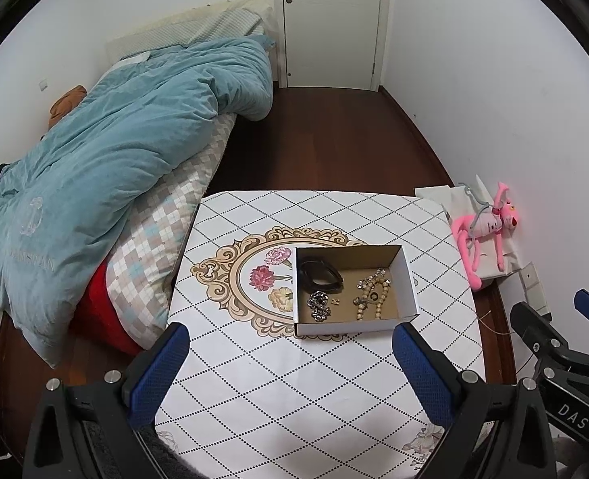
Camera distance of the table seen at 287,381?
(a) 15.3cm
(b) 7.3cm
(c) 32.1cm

(c)

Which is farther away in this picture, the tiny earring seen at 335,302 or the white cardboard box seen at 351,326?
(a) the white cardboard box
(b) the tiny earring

(b)

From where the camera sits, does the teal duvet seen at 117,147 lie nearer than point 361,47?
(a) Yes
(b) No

(a)

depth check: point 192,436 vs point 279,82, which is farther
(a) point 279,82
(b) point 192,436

(a)

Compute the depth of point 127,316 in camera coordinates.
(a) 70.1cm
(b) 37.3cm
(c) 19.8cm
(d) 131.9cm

(b)

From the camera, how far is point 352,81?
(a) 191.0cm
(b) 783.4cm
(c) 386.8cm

(a)

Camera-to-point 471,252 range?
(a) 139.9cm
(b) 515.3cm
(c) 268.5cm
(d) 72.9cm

(d)

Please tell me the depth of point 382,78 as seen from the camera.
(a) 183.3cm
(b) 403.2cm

(a)

